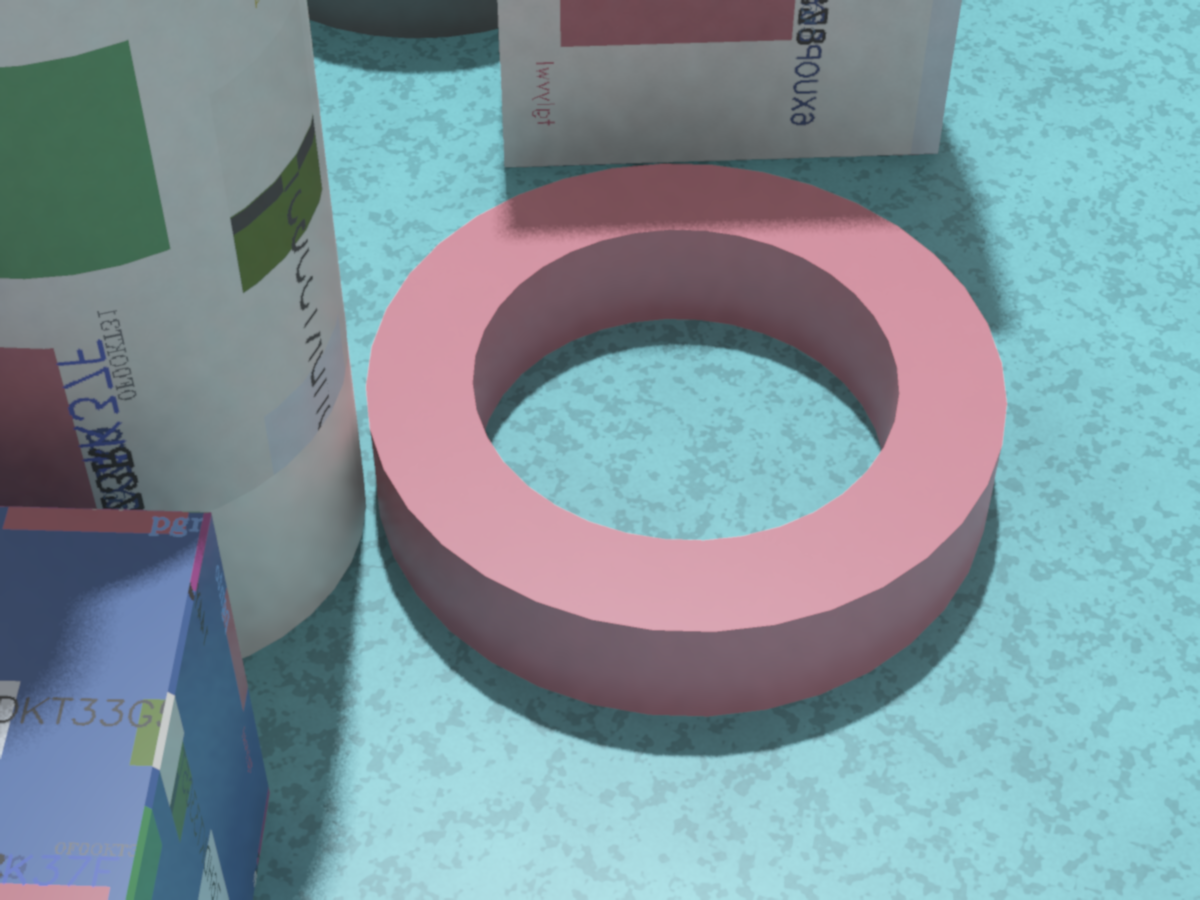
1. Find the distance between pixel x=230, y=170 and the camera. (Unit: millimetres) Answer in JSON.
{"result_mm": 297}
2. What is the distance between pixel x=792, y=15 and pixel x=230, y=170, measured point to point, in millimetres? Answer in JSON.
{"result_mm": 165}
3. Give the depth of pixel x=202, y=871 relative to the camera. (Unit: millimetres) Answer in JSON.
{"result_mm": 298}
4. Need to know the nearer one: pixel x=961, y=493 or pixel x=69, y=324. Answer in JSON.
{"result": "pixel x=69, y=324"}
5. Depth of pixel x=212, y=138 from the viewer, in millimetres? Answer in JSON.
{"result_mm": 291}
